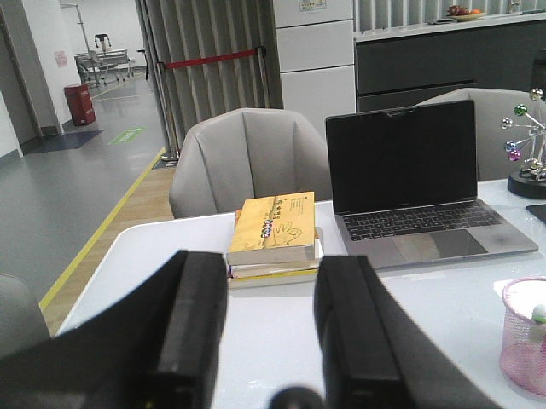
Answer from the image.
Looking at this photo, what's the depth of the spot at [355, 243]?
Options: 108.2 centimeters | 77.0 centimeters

77.0 centimeters

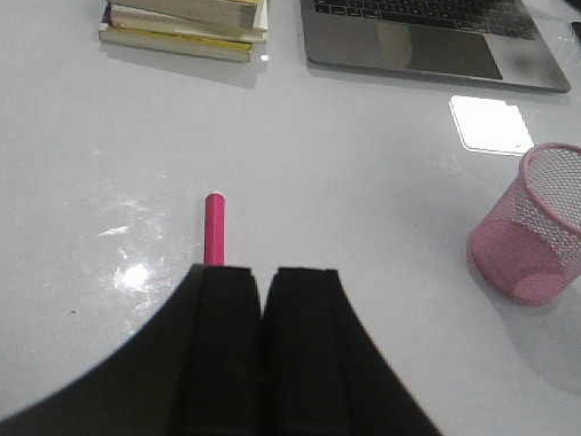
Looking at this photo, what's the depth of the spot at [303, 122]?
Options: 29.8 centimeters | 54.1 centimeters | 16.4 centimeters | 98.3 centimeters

54.1 centimeters

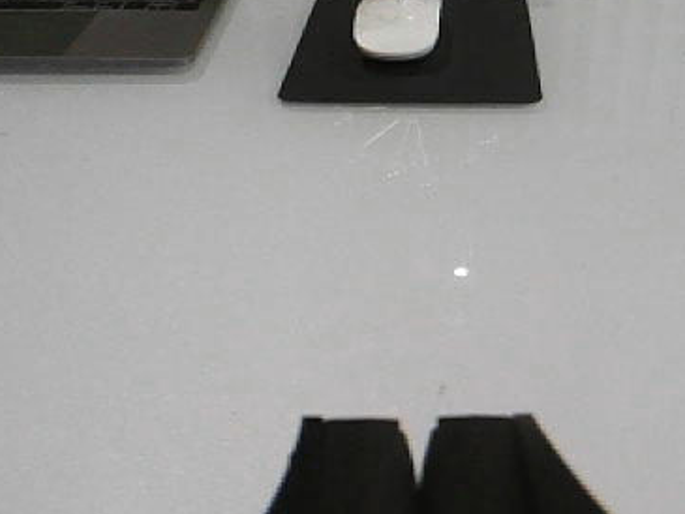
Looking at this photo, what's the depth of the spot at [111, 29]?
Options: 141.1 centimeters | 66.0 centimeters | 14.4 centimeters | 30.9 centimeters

66.0 centimeters

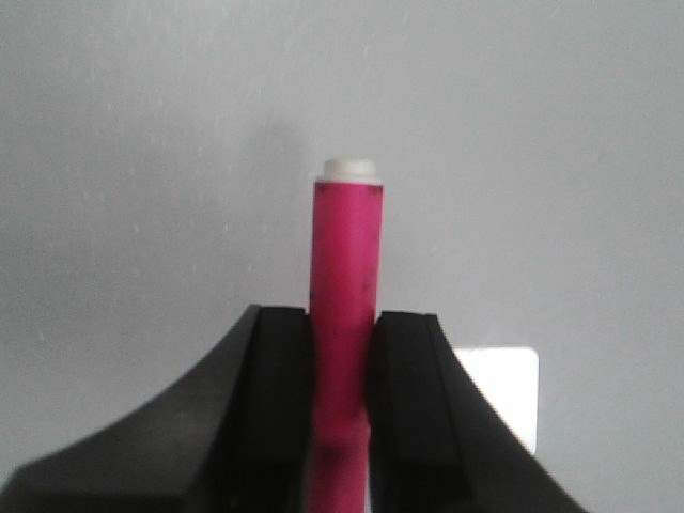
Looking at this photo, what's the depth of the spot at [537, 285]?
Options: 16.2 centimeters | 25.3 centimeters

16.2 centimeters

